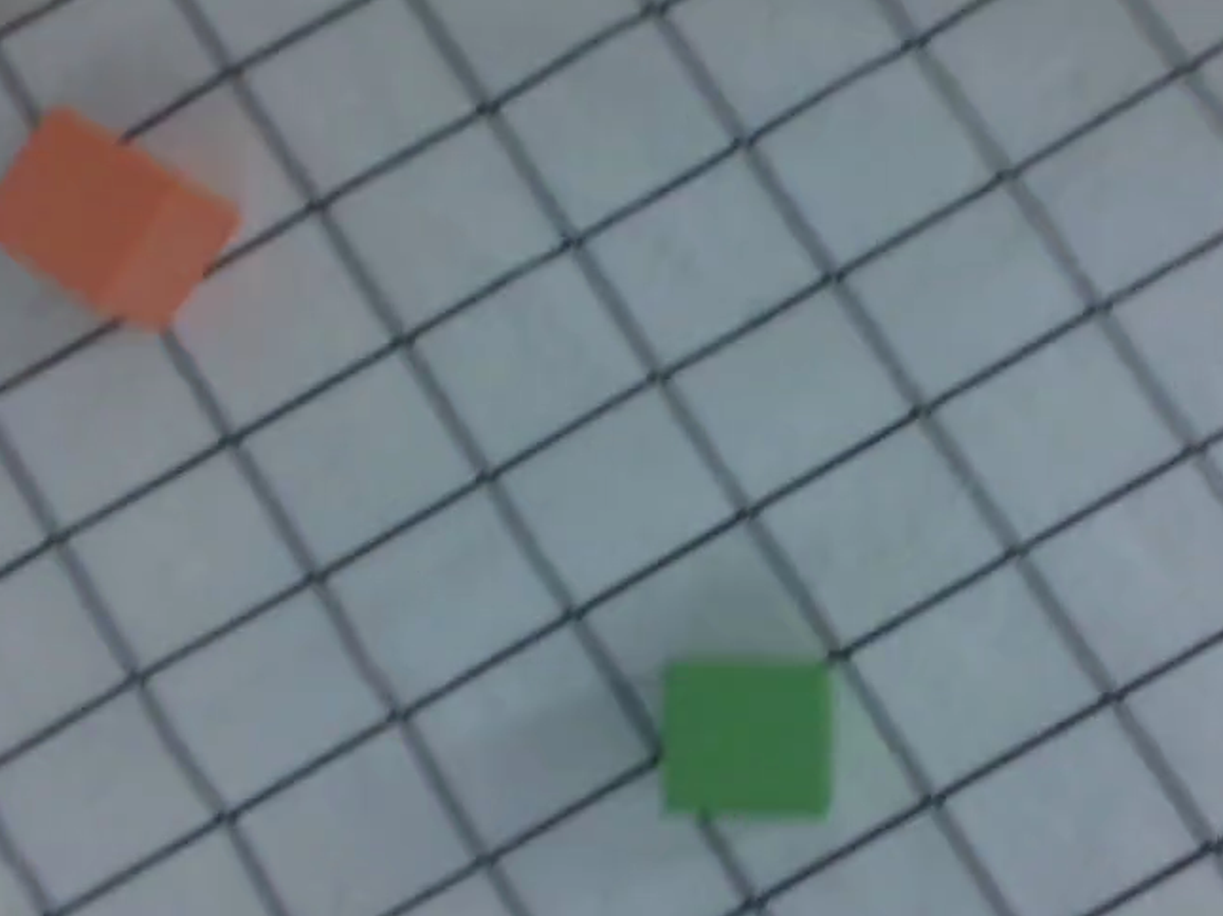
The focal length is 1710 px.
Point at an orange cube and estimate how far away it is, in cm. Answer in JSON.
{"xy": [95, 215], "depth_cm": 38.4}
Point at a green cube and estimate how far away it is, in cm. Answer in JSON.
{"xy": [744, 708], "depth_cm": 36.1}
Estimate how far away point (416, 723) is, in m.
0.400
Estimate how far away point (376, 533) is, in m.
0.406
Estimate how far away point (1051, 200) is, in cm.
40.6
